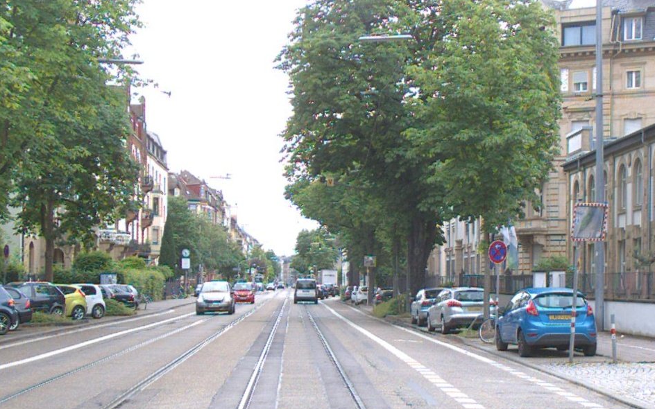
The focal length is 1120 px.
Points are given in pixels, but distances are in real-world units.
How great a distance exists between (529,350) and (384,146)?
82.9ft

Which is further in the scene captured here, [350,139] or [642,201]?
[350,139]

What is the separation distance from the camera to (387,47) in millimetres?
47011

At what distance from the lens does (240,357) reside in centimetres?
2274

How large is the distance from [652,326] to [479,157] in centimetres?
776

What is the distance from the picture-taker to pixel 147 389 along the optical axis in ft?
51.7

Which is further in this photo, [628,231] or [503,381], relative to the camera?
[628,231]

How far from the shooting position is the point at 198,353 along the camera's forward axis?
23828 mm

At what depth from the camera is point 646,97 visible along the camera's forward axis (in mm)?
71822

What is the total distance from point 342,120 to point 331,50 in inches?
344

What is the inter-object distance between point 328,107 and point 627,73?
28108 mm

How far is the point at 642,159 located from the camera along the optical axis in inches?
1989

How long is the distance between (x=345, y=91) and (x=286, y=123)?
10.3 meters

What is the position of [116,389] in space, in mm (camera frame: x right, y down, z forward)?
(-2957, 2475, 15626)

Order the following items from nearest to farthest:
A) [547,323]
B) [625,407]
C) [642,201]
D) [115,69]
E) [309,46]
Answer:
[625,407]
[547,323]
[115,69]
[309,46]
[642,201]

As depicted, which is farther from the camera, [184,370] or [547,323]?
[547,323]

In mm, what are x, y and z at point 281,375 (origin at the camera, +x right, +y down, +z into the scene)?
(-763, 2692, 18430)

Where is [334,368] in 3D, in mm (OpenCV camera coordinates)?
(133, 2788, 19872)

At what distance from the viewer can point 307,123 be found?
46.4 m

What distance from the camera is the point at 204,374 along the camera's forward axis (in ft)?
59.8

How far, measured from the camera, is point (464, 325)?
33.6 meters

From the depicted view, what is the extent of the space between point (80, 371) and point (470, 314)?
62.7 feet

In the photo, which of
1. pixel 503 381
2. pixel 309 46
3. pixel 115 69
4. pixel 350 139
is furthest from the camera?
pixel 350 139
